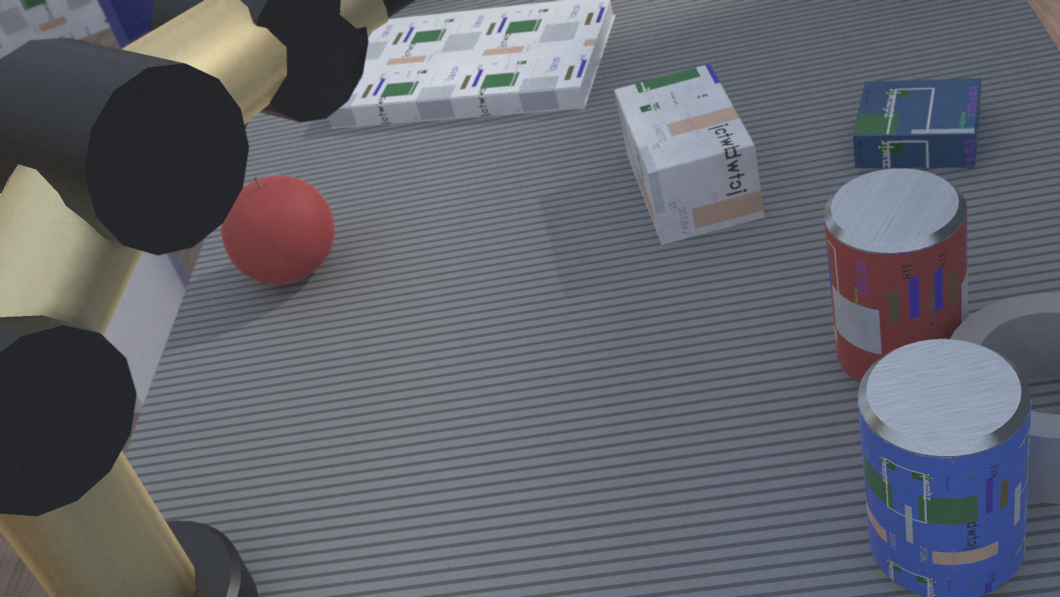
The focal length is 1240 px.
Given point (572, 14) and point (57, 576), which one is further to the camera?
point (572, 14)

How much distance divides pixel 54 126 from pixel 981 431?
0.423 metres

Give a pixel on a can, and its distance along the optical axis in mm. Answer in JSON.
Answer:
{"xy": [895, 264], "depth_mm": 644}

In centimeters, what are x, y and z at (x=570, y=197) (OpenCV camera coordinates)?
(3.1, -7.6, 93.3)

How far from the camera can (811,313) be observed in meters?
0.776

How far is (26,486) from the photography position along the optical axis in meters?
0.543

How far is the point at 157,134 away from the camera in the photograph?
0.551m

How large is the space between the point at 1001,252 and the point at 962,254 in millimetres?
138

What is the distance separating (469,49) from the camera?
3.646ft

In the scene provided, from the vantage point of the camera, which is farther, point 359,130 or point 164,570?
point 359,130

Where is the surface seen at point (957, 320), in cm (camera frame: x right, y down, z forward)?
(23.5, 1.2, 68.1)

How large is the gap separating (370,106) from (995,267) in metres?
0.545

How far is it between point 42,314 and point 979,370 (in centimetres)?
42.0

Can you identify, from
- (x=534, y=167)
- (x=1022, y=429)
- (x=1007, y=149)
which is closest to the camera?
(x=1022, y=429)

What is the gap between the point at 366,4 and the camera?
731mm

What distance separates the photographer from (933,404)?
21.62 inches

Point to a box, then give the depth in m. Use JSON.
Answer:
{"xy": [918, 124], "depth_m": 0.855}

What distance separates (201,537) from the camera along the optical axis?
69.5 centimetres

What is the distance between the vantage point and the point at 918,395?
555mm
